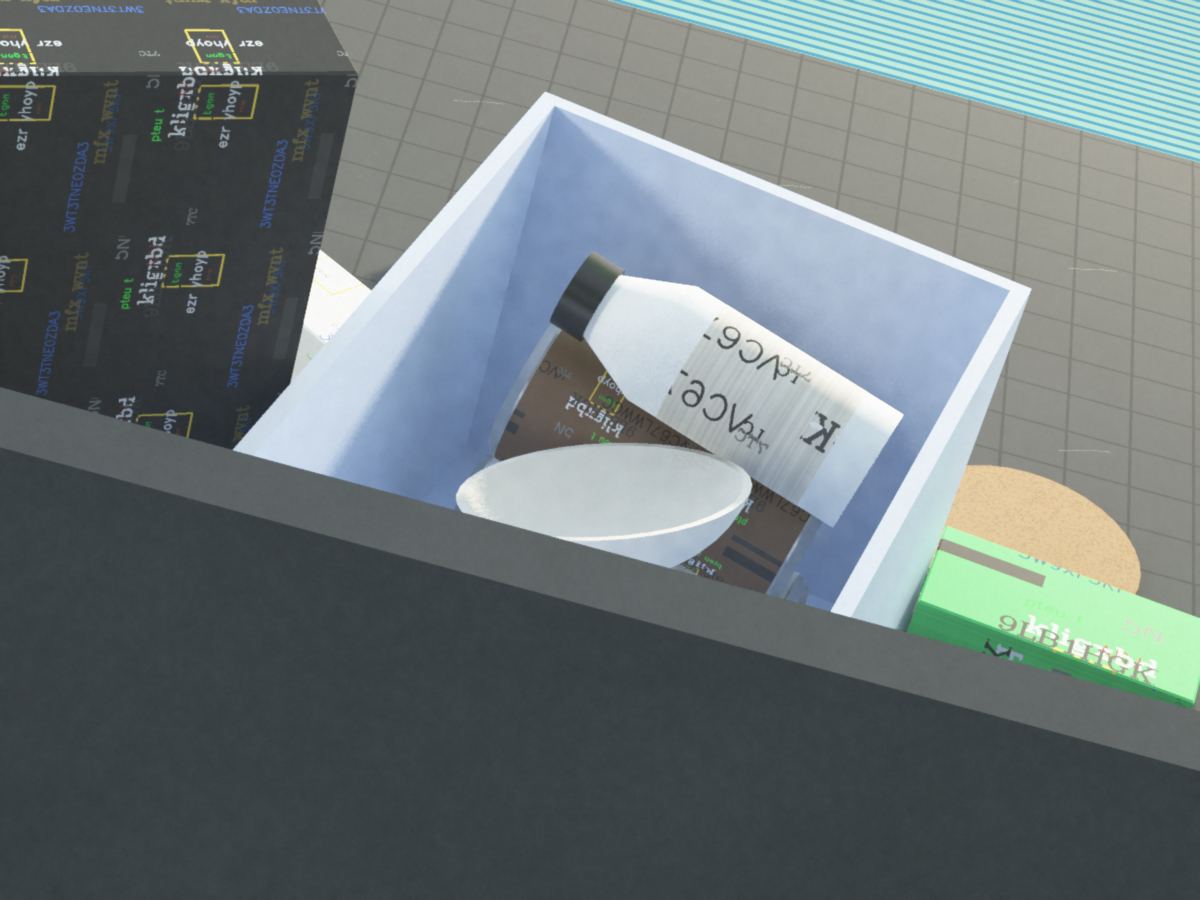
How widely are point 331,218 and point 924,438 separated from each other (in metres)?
0.327

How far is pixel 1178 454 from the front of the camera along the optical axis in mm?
1564

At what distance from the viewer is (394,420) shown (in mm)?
1302

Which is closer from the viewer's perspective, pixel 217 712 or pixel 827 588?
pixel 217 712

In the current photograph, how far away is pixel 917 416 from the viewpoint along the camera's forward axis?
4.455ft

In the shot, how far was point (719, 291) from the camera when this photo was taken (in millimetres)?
1361

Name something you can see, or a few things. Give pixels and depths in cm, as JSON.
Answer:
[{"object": "bowl", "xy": [615, 497], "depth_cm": 127.0}]

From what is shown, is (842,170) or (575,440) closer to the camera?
(575,440)

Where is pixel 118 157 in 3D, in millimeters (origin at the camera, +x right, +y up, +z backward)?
(-149, 91, -1097)

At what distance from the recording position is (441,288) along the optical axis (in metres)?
1.289

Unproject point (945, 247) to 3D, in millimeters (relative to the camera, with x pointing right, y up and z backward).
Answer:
(162, 95, -1657)

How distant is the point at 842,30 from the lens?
3.622m

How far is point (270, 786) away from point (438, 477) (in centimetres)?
63.4

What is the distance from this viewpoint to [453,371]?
1.364 meters

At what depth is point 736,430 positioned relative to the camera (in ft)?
4.071

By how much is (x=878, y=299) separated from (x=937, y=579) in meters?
0.116

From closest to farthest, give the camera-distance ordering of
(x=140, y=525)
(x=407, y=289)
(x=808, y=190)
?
(x=140, y=525), (x=407, y=289), (x=808, y=190)

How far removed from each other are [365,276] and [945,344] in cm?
30.3
